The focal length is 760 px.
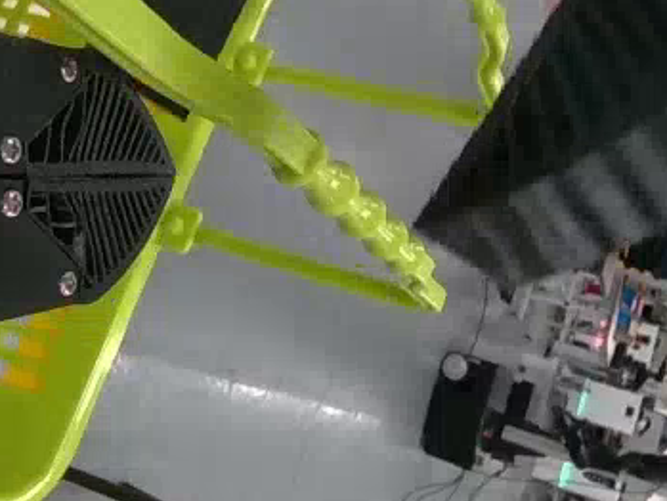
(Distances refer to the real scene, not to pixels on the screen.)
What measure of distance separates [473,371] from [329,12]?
258.0 cm

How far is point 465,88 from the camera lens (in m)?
3.641

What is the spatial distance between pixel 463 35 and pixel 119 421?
2.362 meters

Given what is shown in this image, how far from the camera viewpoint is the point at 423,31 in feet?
9.810

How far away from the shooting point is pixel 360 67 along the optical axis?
258.5 cm

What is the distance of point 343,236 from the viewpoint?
2.746 meters

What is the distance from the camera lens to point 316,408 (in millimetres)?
2903

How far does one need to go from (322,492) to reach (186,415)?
4.022 ft

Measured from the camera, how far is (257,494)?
104.32 inches

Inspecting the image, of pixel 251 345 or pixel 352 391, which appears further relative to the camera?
pixel 352 391

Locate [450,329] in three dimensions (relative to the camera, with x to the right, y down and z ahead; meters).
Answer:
(0.669, 0.447, 4.328)

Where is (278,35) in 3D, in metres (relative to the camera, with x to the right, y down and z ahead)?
(-0.155, -0.606, 2.088)

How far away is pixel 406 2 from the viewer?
2.787 metres

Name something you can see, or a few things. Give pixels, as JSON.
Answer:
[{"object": "handles", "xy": [358, 218]}]

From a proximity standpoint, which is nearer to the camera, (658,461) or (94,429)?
(94,429)

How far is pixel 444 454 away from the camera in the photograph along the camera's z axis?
13.963ft

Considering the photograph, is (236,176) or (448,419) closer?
(236,176)

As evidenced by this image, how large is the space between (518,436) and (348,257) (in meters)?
2.083
